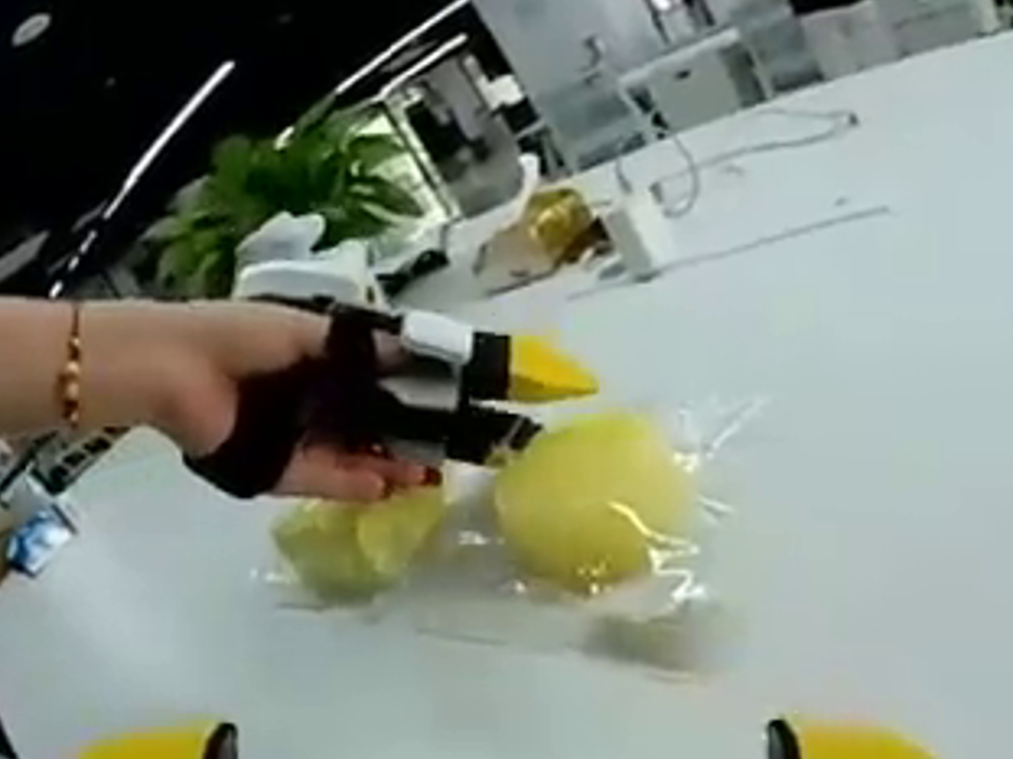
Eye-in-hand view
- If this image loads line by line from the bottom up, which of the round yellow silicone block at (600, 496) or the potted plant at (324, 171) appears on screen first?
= the round yellow silicone block
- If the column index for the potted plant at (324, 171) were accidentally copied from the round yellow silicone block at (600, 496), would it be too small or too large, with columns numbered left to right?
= too large
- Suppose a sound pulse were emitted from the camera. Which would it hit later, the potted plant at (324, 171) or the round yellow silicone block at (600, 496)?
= the potted plant
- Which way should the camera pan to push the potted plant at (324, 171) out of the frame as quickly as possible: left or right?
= right
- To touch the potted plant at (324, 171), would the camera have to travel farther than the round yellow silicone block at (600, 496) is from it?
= yes
